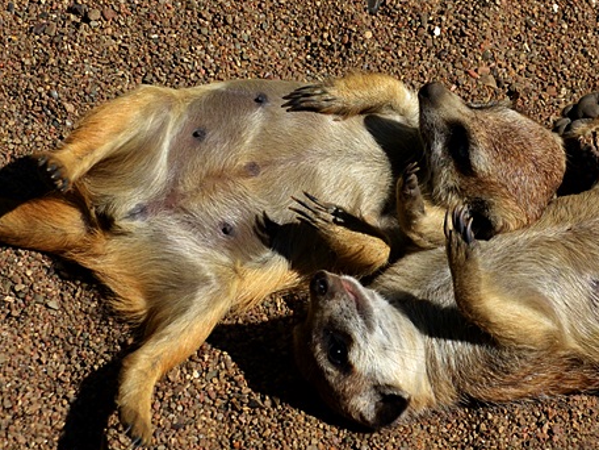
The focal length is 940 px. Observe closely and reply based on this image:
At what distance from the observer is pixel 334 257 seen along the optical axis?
3564mm

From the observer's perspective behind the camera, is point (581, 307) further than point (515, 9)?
No

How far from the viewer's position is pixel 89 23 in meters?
3.89

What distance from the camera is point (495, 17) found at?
13.1 feet

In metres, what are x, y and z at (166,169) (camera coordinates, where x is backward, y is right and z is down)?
(-3.51, -0.49, -0.21)

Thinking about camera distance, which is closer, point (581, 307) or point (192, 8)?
point (581, 307)

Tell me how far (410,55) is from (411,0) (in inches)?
9.9

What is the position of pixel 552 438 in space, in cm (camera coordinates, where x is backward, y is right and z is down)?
(-345, 94, 80)

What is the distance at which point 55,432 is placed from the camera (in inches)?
131

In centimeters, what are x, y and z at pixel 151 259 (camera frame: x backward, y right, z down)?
(-348, -53, 13)

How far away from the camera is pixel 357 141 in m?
3.66

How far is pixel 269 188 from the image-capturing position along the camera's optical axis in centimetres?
349

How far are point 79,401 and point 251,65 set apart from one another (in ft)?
4.97

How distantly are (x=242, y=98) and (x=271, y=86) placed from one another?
0.14 metres

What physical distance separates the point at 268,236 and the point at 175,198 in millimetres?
367

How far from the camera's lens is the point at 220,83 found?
12.1ft

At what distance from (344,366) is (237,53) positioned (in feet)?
4.69

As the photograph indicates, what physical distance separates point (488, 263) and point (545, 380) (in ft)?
1.56

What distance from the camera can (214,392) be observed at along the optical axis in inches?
137

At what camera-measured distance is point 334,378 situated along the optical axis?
3323 millimetres
